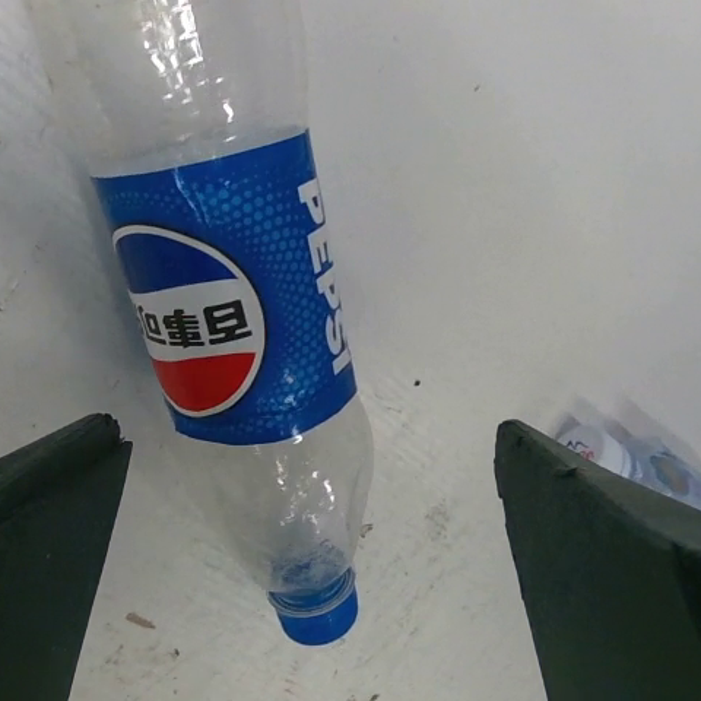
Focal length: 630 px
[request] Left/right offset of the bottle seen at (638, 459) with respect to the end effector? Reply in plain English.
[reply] Should be 14.3 centimetres to the right.
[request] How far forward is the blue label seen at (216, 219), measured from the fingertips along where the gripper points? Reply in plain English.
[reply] Around 3.6 centimetres to go.
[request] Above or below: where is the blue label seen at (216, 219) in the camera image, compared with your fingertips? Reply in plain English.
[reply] The blue label seen at (216, 219) appears above the fingertips in the camera image.
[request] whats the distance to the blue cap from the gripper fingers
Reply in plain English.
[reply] It measures 9.6 centimetres.
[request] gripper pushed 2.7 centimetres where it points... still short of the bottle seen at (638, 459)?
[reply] yep
